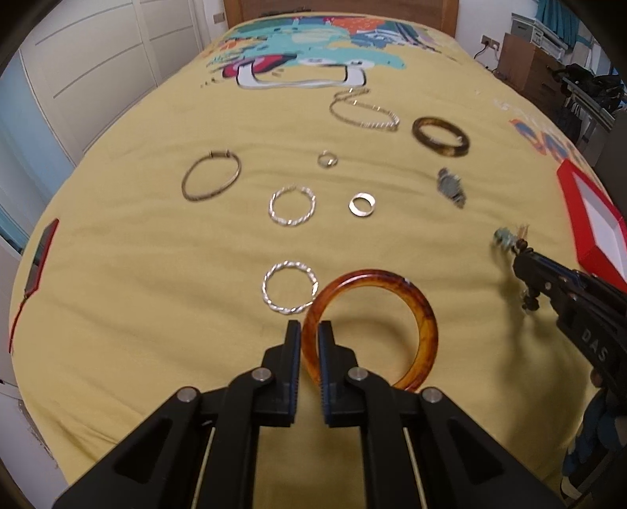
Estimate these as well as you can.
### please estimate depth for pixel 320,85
13.0 in

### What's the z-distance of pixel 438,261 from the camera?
6.6 in

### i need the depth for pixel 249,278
6.8 in

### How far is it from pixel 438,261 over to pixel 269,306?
5.1 in

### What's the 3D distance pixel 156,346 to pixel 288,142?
9.3 in

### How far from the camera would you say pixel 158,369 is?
5.4 in

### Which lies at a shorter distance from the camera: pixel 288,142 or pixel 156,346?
Pixel 156,346

